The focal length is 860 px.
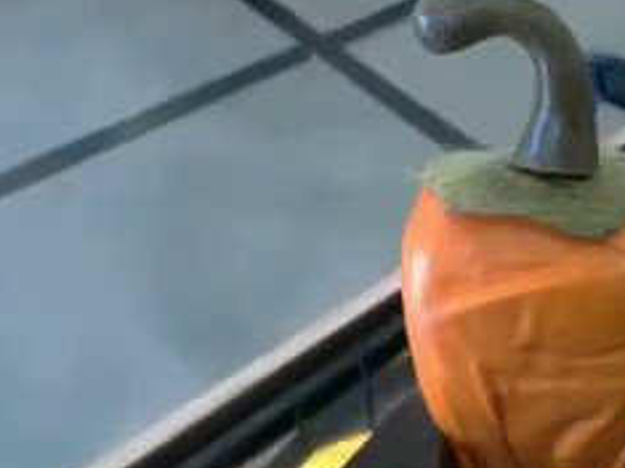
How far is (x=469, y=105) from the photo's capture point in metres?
2.006

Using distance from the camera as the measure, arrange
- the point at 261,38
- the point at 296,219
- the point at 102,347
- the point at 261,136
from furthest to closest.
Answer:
1. the point at 261,38
2. the point at 261,136
3. the point at 296,219
4. the point at 102,347

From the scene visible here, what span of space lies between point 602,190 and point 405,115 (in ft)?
6.320

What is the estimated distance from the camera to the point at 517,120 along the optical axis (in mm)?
1953

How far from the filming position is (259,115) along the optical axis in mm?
2010

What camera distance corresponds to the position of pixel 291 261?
5.440 ft

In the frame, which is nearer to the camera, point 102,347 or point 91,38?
point 102,347

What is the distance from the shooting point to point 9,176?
189.3cm

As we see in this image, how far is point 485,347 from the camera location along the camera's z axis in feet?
0.279

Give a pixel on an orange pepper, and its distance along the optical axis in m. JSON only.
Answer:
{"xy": [530, 416], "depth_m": 0.085}

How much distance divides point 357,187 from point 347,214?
8.7 centimetres

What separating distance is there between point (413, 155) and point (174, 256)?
0.553 m

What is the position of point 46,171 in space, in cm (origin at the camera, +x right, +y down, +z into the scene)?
(-53.1, -12.4, 190.2)

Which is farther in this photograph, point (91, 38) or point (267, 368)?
point (91, 38)

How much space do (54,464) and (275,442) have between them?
3.532ft

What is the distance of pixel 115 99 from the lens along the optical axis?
2.074m

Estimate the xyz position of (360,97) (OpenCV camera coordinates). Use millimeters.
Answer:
(119, -318, 2048)

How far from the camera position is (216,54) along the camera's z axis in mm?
2200
